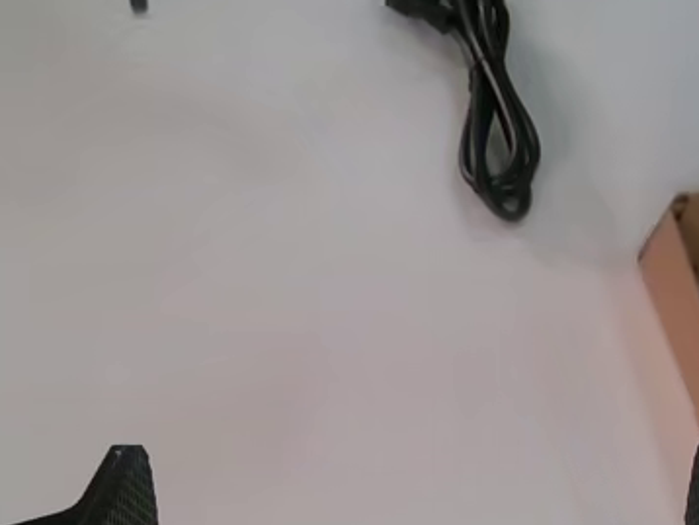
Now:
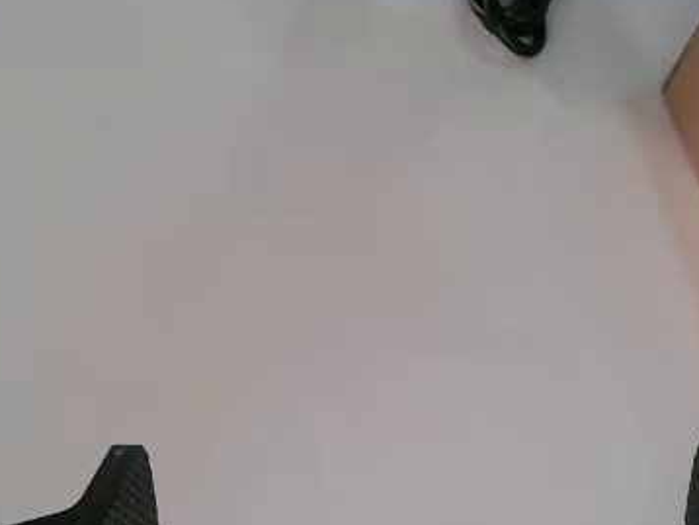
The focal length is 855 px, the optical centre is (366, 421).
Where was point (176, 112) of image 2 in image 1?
[179, 256]
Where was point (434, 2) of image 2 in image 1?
[428, 165]
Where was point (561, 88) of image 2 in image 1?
[540, 254]
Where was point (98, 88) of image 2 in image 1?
[109, 230]
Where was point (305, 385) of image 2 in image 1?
[276, 523]
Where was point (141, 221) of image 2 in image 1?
[135, 356]
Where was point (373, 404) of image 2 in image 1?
out of view
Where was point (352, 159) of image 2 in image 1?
[339, 308]
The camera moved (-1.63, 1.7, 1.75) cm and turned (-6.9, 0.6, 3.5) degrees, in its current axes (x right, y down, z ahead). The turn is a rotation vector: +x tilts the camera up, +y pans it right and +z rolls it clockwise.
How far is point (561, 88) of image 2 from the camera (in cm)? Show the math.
In image 1: (540, 254)
Lens distortion: small
Without the rotation = (540, 254) rotated by (6.9, -0.6, -3.5) degrees = (522, 134)
Disparity in y = 134 − 88 = 46 px
Pixels from centre = 134 − 421 = -287 px
Depth = (focal length × move down − pixels from centre × move ahead) / disparity = (855 × 1.7 − (-287) × 1.75) / 46 = (1453.5 − (-502.25)) / 46 = 1955.75 / 46 = 42.5 cm
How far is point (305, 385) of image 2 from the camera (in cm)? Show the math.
In image 1: (276, 523)
Lens distortion: small
Without the rotation = (276, 523) rotated by (6.9, -0.6, -3.5) degrees = (271, 425)
Disparity in y = 425 − 385 = 40 px
Pixels from centre = 425 − 421 = 4 px
Depth = (focal length × move down − pixels from centre × move ahead) / disparity = (855 × 1.7 − 4 × 1.75) / 40 = (1453.5 − 7) / 40 = 1446.5 / 40 = 36.2 cm
